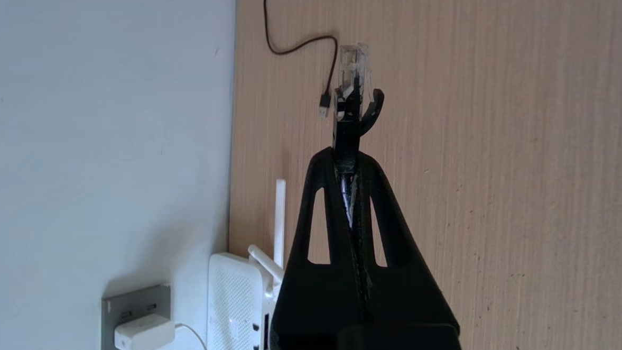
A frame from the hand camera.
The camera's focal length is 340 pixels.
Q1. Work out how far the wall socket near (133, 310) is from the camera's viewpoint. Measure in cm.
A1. 43.5

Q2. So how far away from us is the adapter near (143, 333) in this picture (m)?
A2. 0.408

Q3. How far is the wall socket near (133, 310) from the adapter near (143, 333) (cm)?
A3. 4.1

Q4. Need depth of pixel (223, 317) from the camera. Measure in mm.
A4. 498

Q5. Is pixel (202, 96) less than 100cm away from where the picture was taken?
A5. Yes.

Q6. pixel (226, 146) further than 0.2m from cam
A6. Yes.

